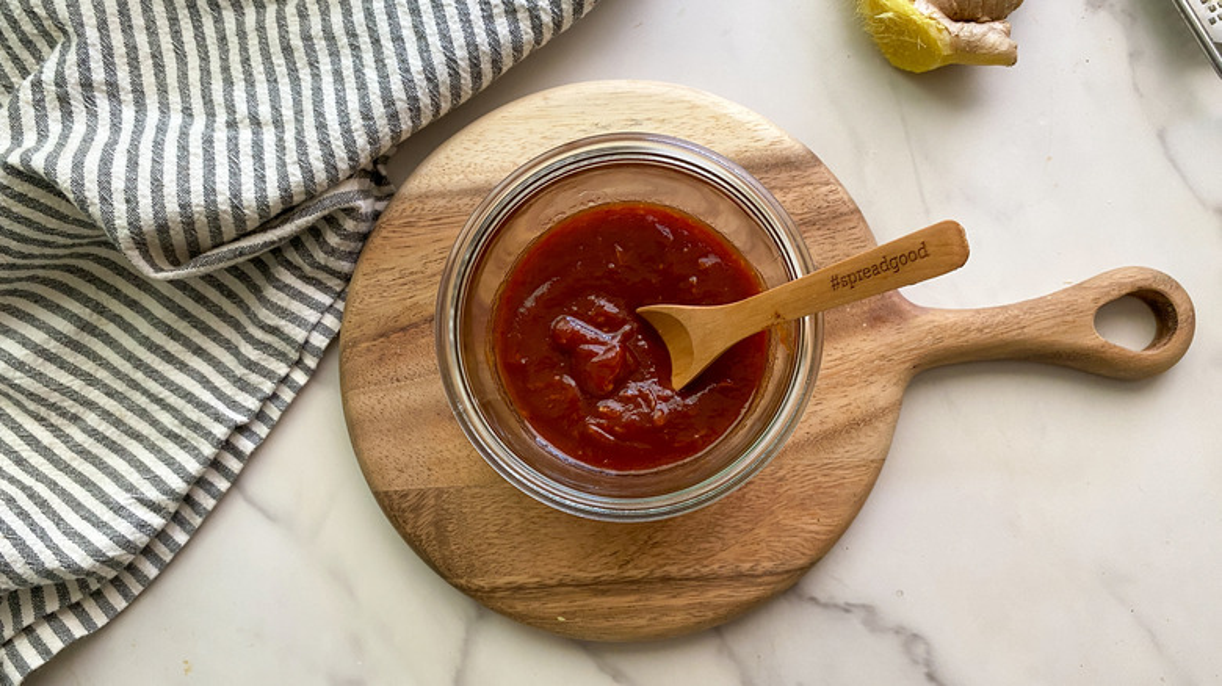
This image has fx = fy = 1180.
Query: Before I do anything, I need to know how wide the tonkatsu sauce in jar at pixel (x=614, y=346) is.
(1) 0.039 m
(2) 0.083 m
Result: 2
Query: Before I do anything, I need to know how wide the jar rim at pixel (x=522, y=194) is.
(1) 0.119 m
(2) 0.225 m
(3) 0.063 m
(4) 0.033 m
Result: 1
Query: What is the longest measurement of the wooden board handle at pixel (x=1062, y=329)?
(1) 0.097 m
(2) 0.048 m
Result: 1
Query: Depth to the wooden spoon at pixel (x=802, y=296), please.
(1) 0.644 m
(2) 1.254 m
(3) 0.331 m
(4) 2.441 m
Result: 3
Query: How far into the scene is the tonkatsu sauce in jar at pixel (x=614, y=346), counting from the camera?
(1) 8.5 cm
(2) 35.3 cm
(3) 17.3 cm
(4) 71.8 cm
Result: 2
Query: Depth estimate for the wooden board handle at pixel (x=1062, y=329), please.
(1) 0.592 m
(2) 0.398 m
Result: 2
